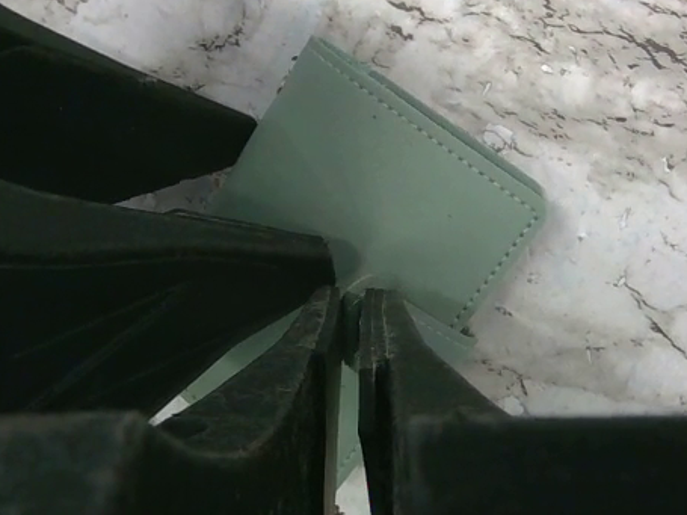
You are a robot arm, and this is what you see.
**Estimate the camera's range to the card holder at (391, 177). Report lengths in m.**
0.164 m.

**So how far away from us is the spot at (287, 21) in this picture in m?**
0.183 m.

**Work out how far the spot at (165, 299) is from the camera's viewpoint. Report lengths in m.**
0.136 m.

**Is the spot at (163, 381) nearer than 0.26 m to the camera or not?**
Yes.

